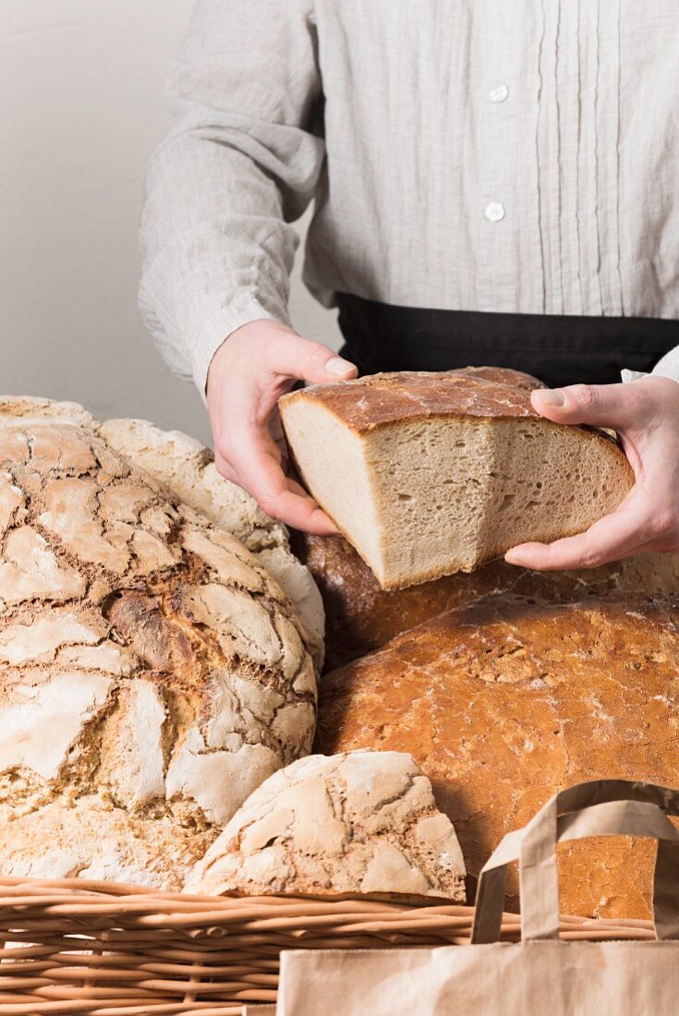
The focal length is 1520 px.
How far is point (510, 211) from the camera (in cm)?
120.6
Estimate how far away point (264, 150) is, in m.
1.27
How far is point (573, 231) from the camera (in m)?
1.20
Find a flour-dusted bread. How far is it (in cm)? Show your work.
Pixel: (447, 469)
Opposite edges: (292, 451), (627, 490)
Size in the image = sqrt((627 - 292)^2 + (490 - 451)^2) = 337 px
Physical size: about 21.0 cm
Distance from the camera = focal length * physical size / size in the image = 1520 * 21.0 / 337 = 94.7 cm
